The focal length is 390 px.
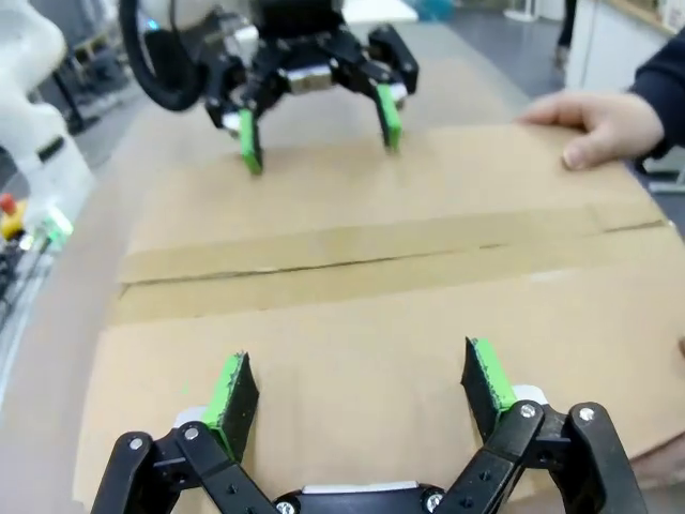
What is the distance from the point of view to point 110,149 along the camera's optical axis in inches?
86.67

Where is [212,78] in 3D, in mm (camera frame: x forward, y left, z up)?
(248, 94, 131)

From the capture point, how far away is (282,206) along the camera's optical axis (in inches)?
8.26

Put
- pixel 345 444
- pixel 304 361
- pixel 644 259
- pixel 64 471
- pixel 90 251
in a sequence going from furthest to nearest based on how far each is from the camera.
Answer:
pixel 90 251 → pixel 64 471 → pixel 644 259 → pixel 304 361 → pixel 345 444

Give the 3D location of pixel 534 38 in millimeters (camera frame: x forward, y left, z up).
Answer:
(2970, -1792, 2114)

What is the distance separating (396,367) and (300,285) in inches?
2.26

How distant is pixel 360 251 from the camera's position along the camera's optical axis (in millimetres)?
184

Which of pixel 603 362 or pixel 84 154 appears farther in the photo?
pixel 84 154

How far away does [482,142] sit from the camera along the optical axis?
0.834 feet

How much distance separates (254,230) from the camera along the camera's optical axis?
0.200m

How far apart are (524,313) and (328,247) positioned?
0.313 ft

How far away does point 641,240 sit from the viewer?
181 millimetres

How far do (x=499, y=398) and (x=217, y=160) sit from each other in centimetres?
23.1

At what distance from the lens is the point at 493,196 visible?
0.682 feet

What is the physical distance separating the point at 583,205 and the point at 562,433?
16.8 cm

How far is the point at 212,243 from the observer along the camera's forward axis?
195 millimetres

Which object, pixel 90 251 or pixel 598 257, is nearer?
pixel 598 257

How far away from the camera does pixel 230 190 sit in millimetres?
226

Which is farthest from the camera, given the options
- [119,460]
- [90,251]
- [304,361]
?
[90,251]

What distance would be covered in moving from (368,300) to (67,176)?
0.604 meters

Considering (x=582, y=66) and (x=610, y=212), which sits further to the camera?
(x=582, y=66)

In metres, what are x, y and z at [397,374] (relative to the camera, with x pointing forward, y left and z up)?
(0.143, -0.020, -0.042)

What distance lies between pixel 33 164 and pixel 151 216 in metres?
0.456
